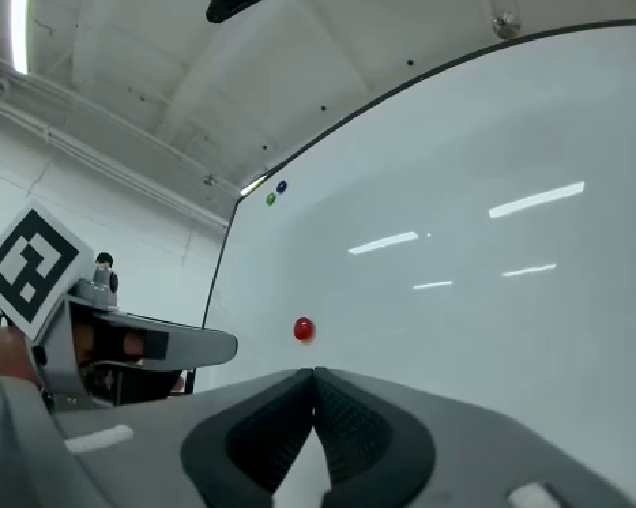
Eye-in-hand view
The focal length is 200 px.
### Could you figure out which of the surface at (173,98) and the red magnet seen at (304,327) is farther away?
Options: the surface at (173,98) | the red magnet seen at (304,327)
the surface at (173,98)

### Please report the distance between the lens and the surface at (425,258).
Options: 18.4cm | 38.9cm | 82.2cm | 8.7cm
18.4cm

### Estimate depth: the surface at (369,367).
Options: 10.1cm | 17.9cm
17.9cm

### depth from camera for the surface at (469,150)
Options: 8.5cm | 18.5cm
18.5cm

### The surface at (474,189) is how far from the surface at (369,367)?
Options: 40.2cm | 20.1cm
20.1cm

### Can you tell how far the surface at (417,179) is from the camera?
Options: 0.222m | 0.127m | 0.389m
0.222m

